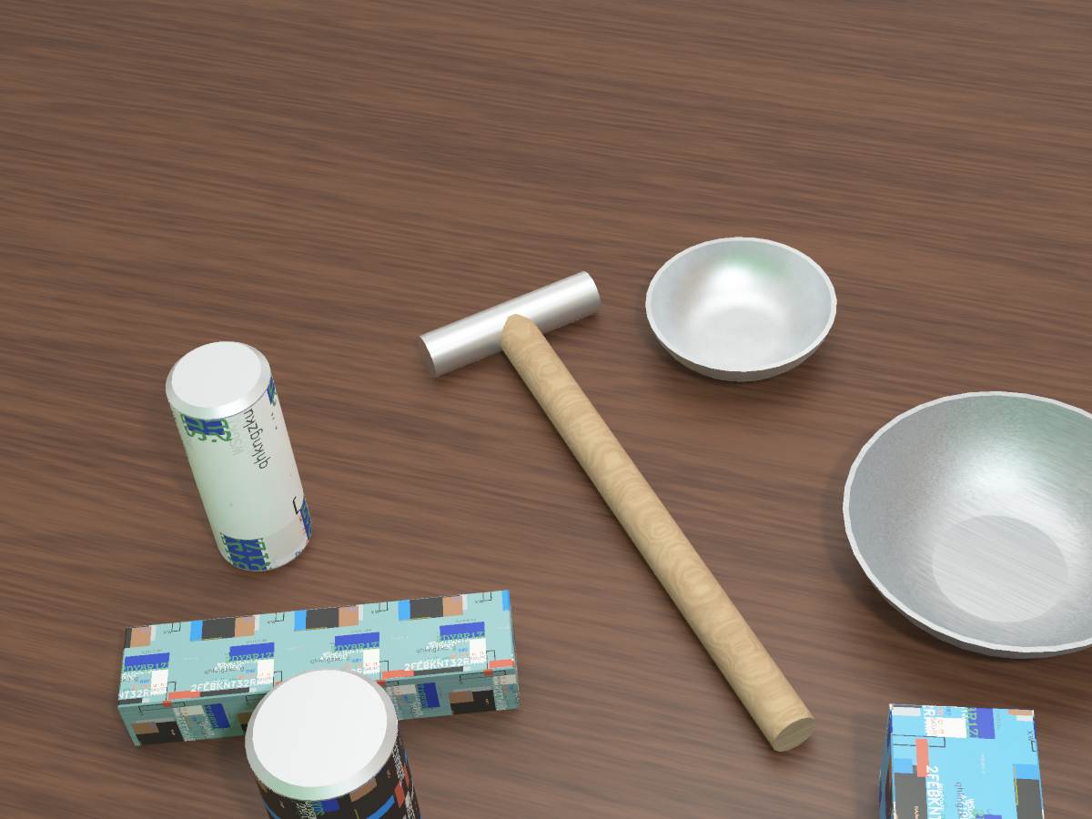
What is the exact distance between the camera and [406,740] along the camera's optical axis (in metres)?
0.896

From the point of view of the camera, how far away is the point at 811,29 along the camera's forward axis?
4.141ft

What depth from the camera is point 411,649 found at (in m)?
0.886

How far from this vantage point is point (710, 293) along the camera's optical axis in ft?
3.546

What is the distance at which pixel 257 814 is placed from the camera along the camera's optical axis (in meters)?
0.873

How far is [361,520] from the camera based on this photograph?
3.256 ft

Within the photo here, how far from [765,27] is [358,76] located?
0.292 metres

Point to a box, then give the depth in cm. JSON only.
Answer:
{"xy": [267, 650], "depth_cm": 89.2}

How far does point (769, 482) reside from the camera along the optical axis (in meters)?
0.990

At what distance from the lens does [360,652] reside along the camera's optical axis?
2.912ft

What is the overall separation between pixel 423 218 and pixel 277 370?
154mm

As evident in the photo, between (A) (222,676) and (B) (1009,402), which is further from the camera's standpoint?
(B) (1009,402)

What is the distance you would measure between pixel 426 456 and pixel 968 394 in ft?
1.003

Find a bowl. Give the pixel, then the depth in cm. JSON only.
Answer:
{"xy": [981, 521], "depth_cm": 95.7}

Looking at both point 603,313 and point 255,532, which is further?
point 603,313

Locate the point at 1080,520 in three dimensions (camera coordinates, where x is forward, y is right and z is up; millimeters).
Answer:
(946, 285, -59)

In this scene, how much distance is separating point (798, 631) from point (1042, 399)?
18.4cm

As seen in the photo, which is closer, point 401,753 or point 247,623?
point 401,753

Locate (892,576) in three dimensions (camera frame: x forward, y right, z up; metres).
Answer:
(0.922, 0.180, -0.087)
